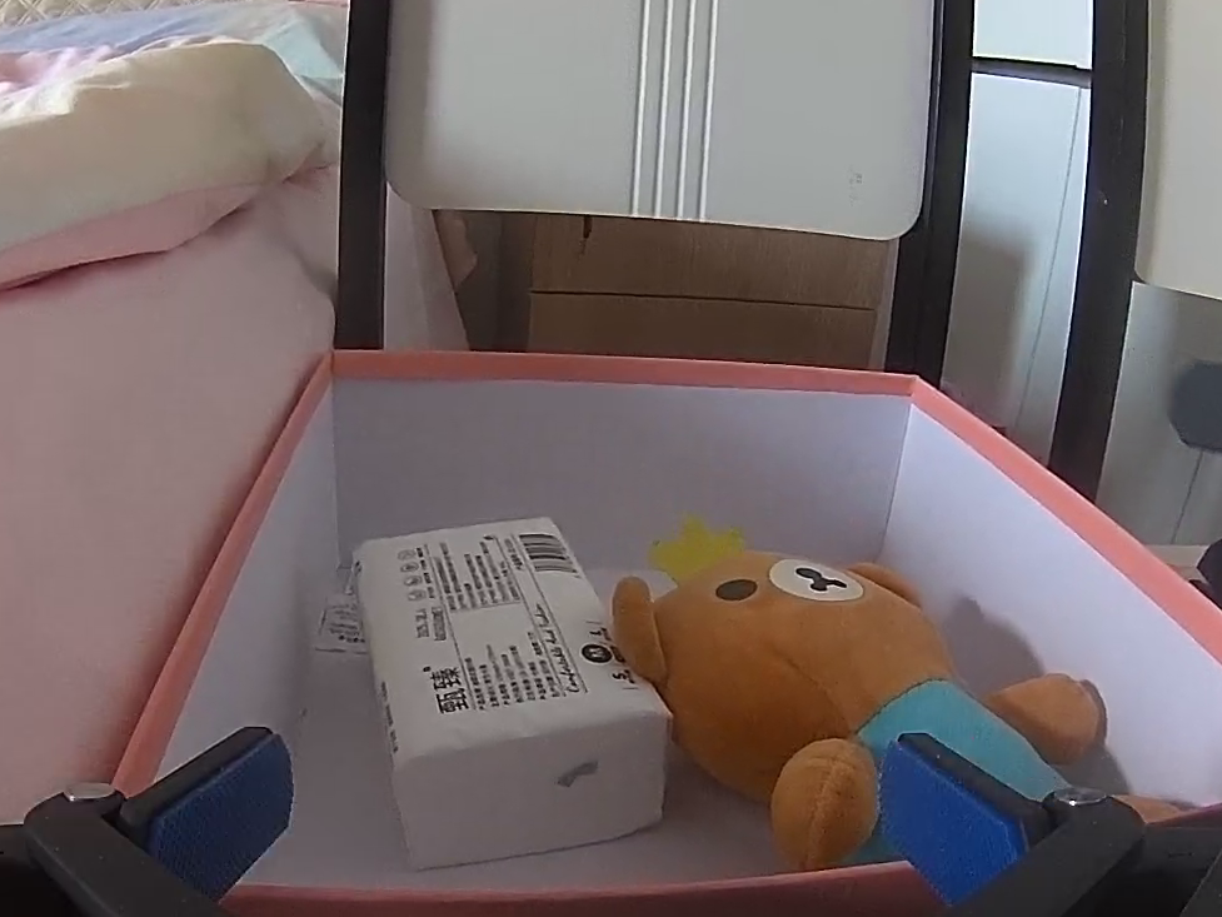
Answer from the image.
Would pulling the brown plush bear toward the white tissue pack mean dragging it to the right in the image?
No.

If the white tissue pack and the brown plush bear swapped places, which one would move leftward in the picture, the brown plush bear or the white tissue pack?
The brown plush bear.

